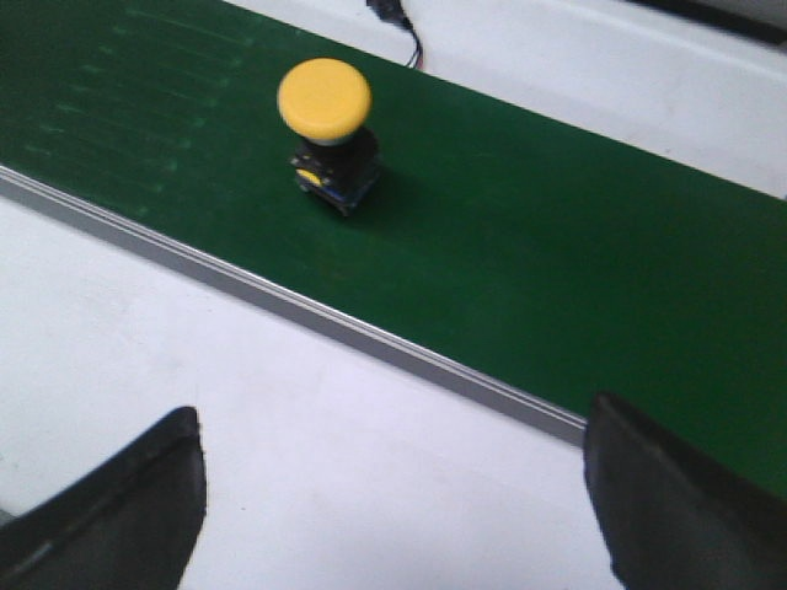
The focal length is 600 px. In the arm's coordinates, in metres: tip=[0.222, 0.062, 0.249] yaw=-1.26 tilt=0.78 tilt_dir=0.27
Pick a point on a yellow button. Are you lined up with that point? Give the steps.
Yellow button: at (324, 92)
Spot straight below the gripper: (387, 514)
Offset right in the image ≈ -0.026 m
Offset up in the image ≈ 0.147 m
Image right, in the arm's axes = (cos(yaw), sin(yaw)) = (cos(-1.26), sin(-1.26)) = (0.306, -0.952)
Image up, in the arm's axes = (-sin(yaw), cos(yaw)) = (0.952, 0.306)
Move = offset right × image right + offset up × image up = -0.026 × (0.306, -0.952) + 0.147 × (0.952, 0.306) = (0.132, 0.070) m
Goal = tip + move = (0.222, 0.062) + (0.132, 0.070) = (0.354, 0.132) m
Distance to move = √(0.132² + 0.070²) = 0.149 m
Lined up (within 0.02 m)? 0.149 ≥ 0.02, so no
